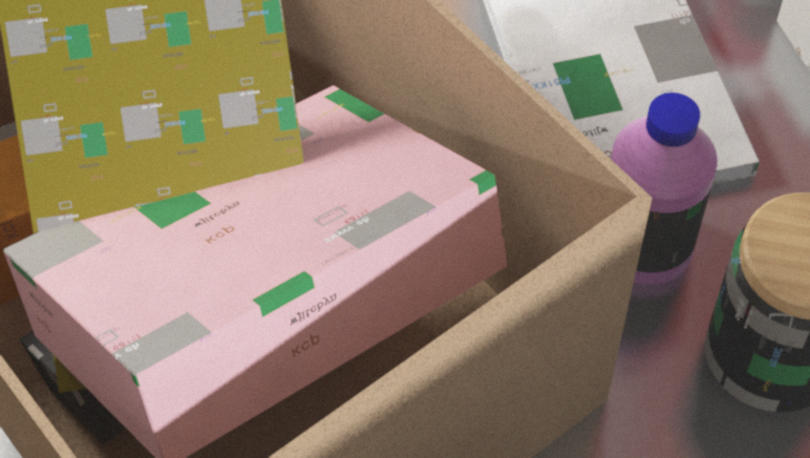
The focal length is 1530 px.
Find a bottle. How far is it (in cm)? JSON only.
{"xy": [671, 179], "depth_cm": 89.2}
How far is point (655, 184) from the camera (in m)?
0.894
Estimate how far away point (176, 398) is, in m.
0.727
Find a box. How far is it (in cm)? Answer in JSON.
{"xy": [260, 275], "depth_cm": 75.7}
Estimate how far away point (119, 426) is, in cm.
86.5
